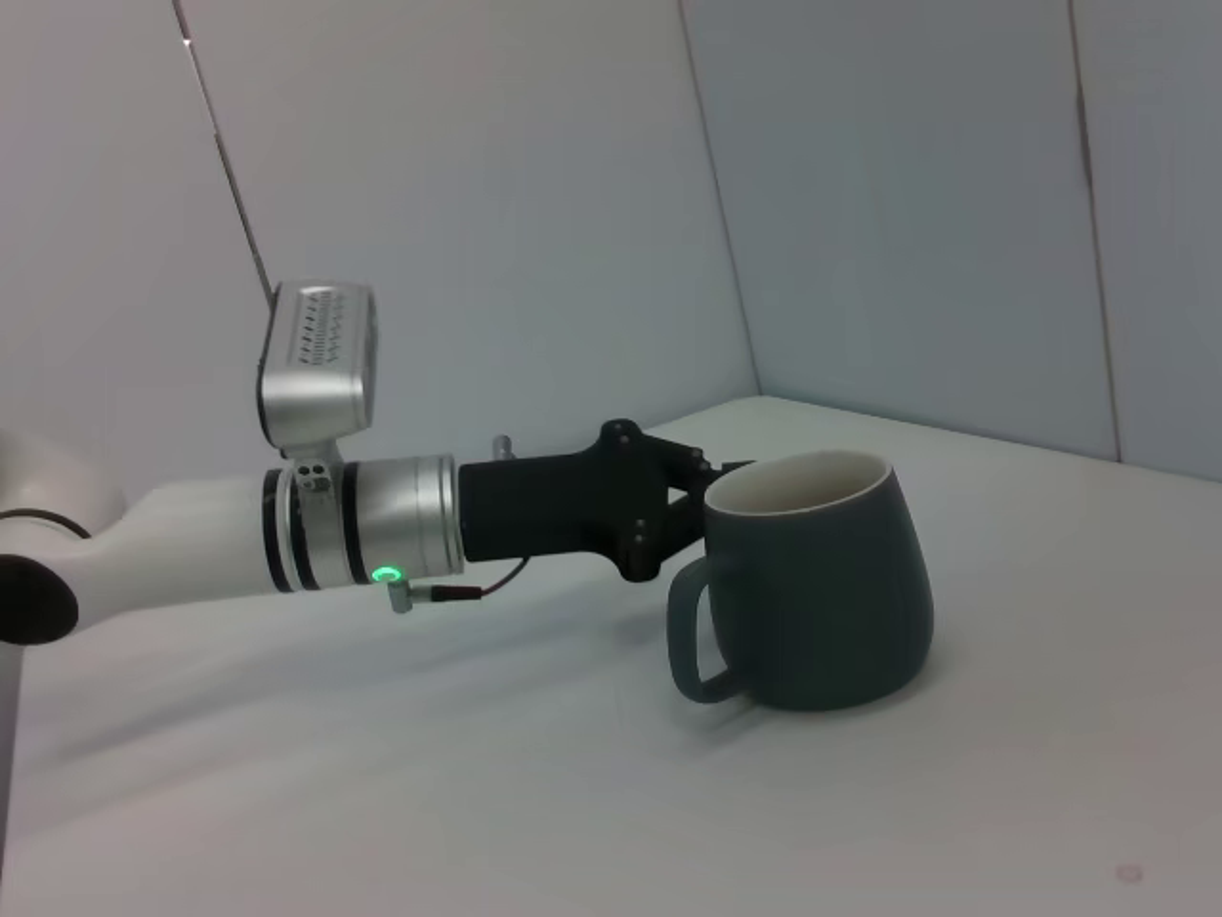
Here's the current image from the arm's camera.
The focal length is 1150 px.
Input: How broad is the cup?
Output: approx. 0.104 m
